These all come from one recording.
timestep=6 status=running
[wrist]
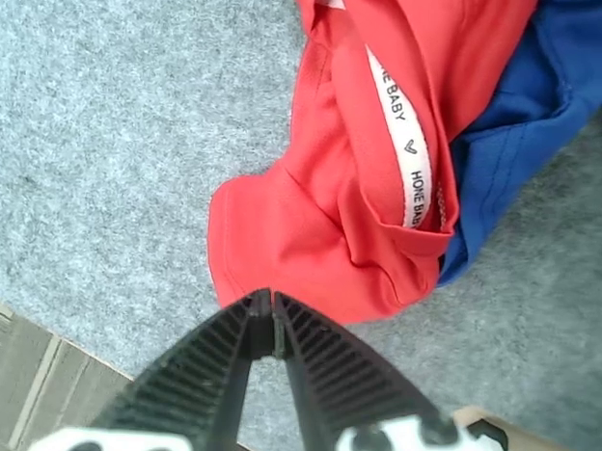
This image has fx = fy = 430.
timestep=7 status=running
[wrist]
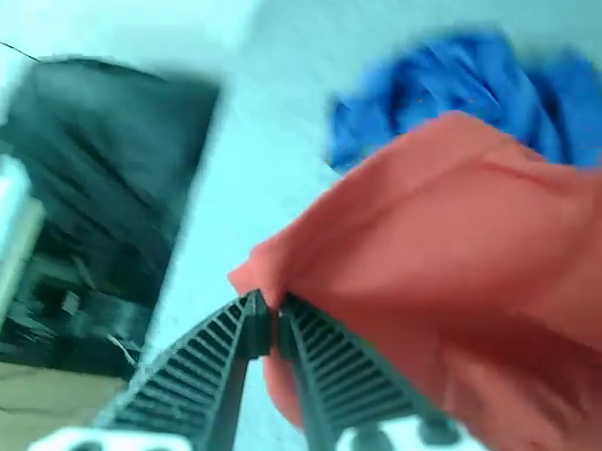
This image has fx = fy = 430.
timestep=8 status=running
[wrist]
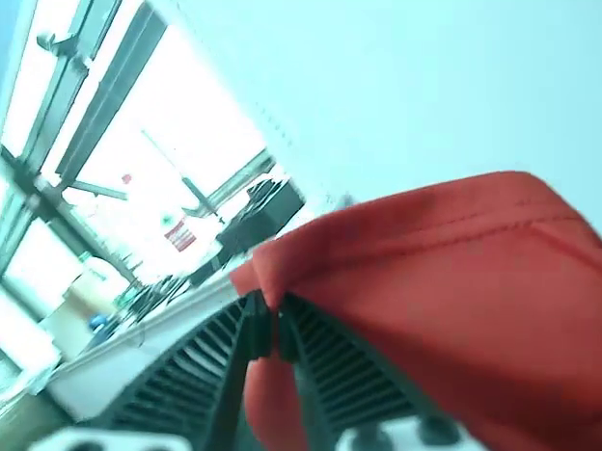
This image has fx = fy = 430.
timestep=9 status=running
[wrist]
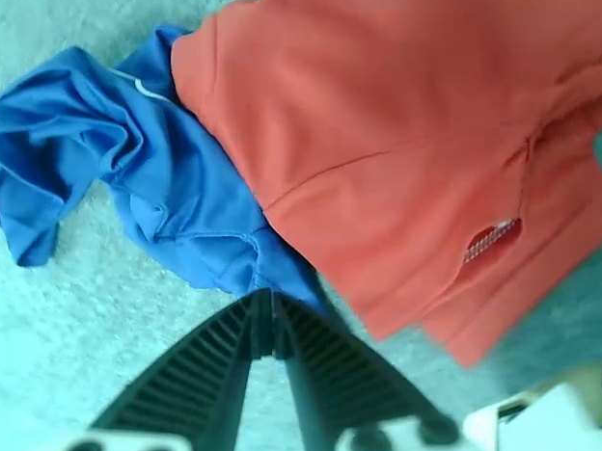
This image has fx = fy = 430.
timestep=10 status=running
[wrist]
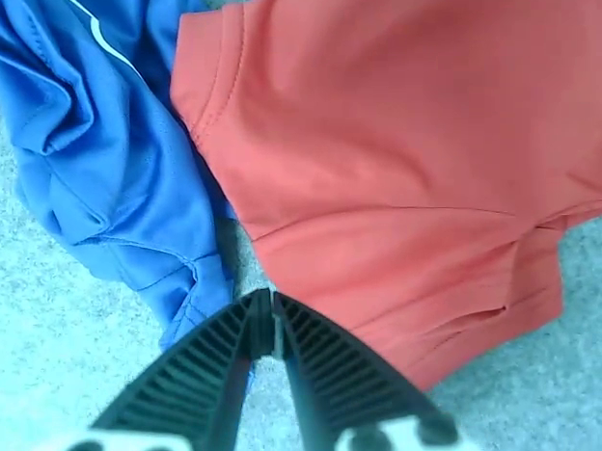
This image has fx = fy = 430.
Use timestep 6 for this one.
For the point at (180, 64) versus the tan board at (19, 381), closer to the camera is the point at (180, 64).
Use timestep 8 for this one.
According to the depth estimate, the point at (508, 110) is 47.2 cm from the camera.
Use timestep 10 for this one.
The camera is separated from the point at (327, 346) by 10.3 cm.
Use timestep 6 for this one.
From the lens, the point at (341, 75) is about 15.6 cm away.
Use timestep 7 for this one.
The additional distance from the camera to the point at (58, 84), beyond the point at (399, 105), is 32.1 cm.
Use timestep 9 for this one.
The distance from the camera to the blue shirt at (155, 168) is 20.9 cm.
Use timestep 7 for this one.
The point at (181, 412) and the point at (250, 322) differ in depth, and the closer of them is the point at (181, 412).
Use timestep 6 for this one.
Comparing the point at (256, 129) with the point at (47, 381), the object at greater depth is the point at (47, 381).
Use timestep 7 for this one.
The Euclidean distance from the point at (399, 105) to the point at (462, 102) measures 6.9 cm.
